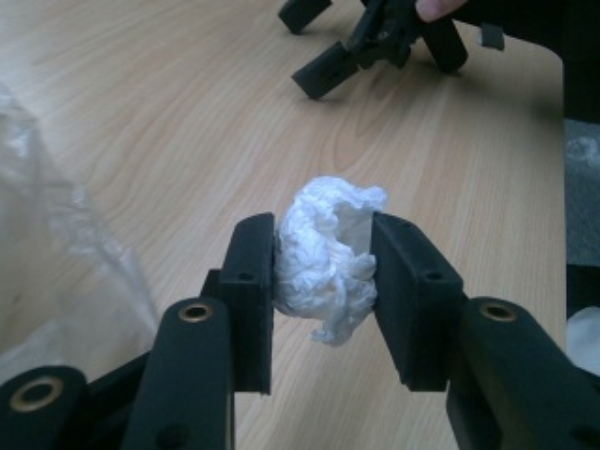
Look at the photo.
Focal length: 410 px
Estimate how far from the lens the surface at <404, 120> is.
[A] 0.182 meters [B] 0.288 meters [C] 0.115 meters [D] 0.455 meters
B
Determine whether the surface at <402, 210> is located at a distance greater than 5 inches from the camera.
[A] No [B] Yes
B
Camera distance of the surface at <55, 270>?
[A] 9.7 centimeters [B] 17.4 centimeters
B
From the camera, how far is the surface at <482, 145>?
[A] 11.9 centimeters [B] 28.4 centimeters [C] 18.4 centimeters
B
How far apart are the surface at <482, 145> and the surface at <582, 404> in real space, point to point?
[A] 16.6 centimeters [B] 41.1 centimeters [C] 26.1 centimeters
C
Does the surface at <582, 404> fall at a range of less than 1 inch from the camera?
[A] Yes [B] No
B
